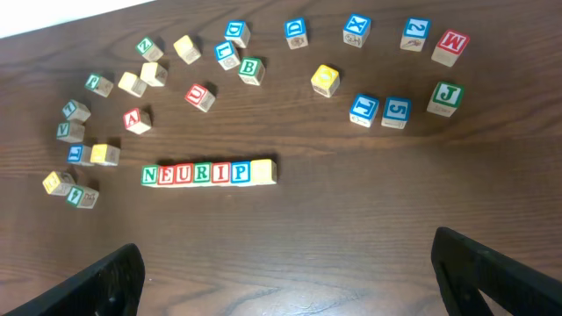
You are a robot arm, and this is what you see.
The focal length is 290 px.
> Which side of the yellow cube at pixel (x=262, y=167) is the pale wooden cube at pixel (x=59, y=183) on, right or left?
Left
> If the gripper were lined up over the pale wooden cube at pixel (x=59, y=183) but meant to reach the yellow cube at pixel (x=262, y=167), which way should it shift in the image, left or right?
Right
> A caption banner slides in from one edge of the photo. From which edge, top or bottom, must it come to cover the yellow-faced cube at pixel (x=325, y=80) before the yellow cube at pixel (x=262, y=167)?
Top
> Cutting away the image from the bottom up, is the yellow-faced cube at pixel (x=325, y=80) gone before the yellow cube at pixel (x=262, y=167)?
No
